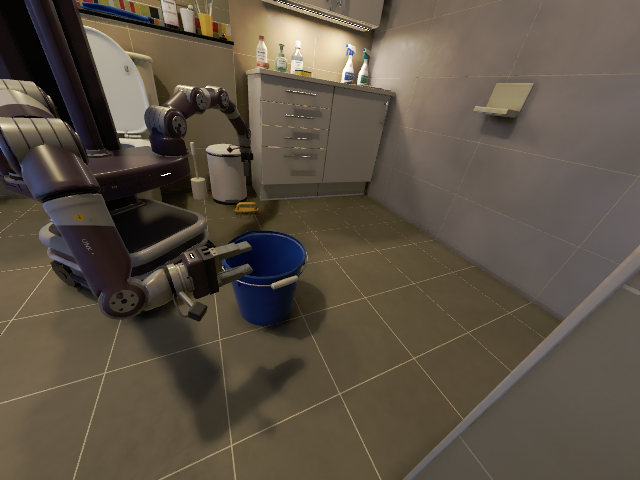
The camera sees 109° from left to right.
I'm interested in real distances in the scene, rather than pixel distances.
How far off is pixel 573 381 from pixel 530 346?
94.6 cm

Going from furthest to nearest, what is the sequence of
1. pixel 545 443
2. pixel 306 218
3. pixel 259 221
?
pixel 306 218 > pixel 259 221 > pixel 545 443

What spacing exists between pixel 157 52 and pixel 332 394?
75.80 inches

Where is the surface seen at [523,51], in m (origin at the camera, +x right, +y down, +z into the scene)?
(0.926, -0.857, 1.038)

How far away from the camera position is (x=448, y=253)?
1.439 metres

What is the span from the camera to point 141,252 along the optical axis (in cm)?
73.1

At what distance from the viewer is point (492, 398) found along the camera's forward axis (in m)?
0.284

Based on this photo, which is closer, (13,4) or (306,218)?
(13,4)

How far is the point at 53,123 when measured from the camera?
35.7 centimetres

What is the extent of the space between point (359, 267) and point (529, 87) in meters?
1.123

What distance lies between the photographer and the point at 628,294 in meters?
0.180

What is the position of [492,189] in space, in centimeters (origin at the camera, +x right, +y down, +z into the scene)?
(92.5, -27.1, 122.4)

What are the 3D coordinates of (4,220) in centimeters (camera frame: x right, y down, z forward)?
(-164.4, -10.2, 119.0)

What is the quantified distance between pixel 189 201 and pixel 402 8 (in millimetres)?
2002

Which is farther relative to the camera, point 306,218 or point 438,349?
point 306,218

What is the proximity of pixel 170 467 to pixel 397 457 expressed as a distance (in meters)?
0.526

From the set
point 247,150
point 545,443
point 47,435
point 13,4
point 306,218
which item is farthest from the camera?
point 306,218

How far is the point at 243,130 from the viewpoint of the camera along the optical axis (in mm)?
1254

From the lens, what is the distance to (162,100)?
1428 millimetres

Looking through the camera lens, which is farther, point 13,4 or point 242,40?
point 242,40

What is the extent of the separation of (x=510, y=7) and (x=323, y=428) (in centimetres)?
185.6

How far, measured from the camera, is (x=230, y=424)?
1.903ft

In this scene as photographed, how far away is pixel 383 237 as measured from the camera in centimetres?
151.7
